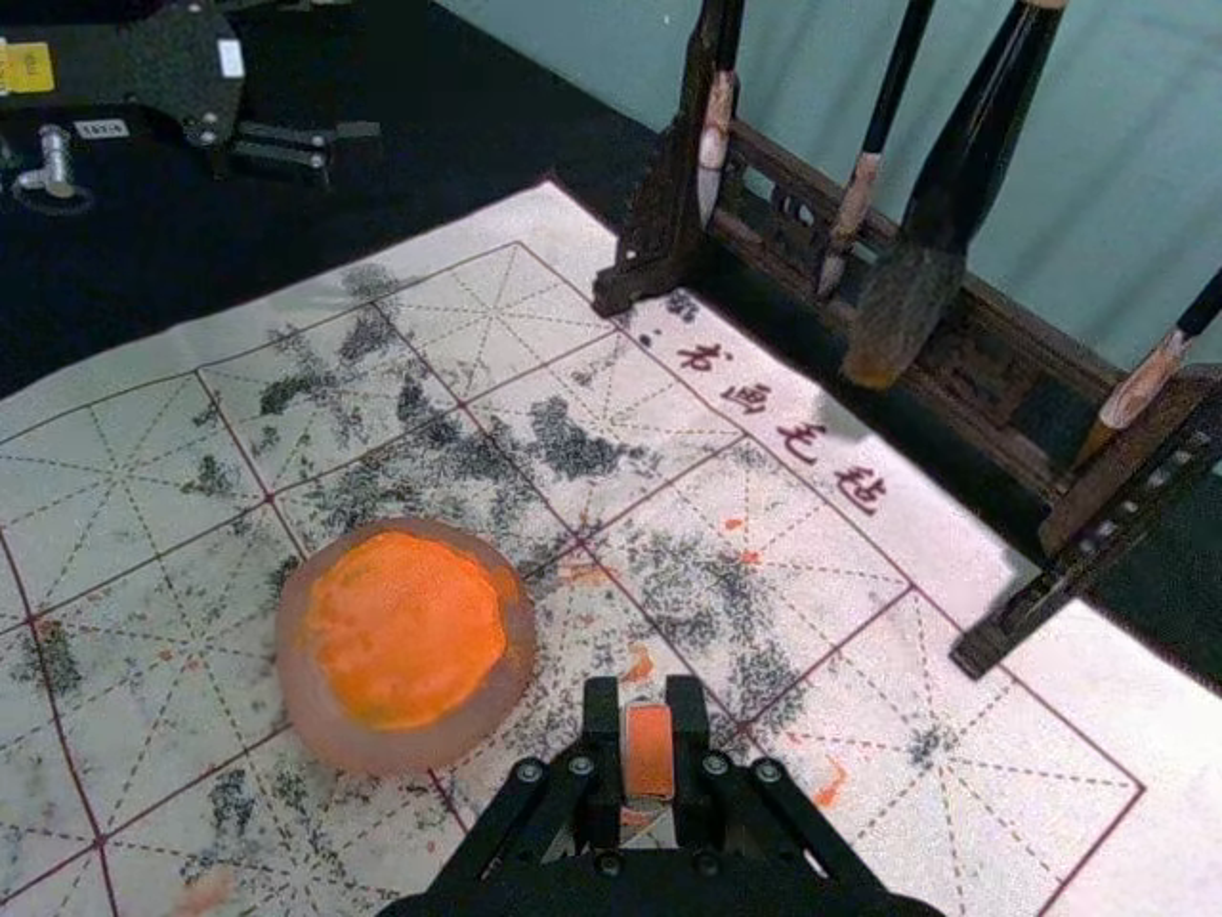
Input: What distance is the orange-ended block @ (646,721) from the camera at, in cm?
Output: Somewhere near 15.2cm.
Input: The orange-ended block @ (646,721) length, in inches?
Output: Approximately 0.7in.
